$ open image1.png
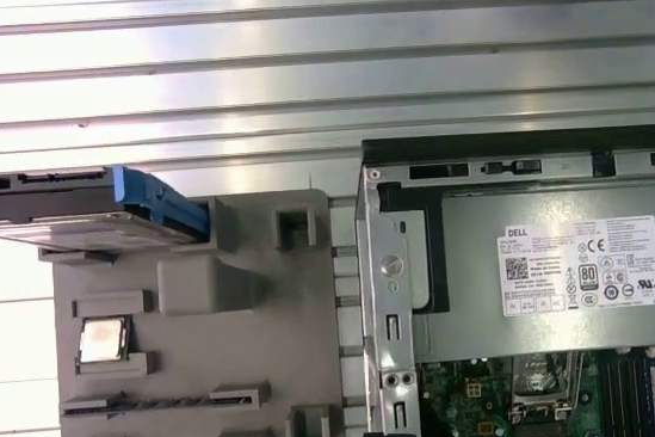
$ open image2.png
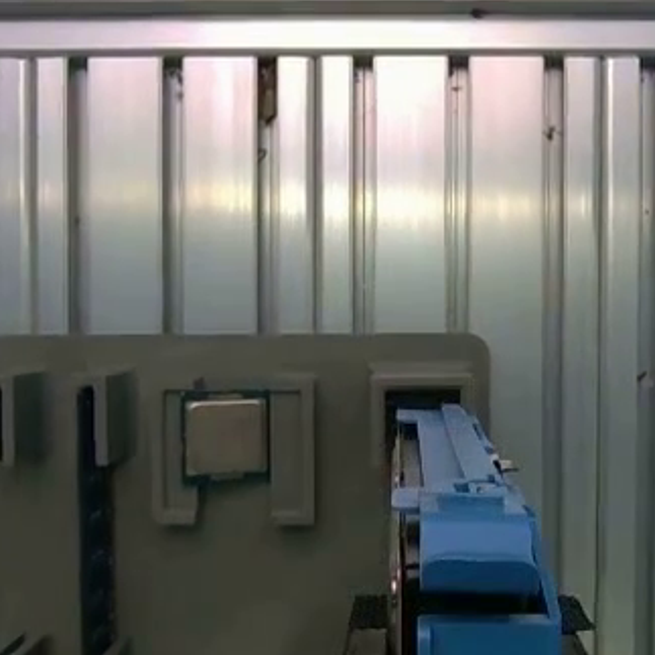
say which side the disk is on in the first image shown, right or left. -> Left.
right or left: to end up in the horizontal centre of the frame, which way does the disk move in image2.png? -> Left.
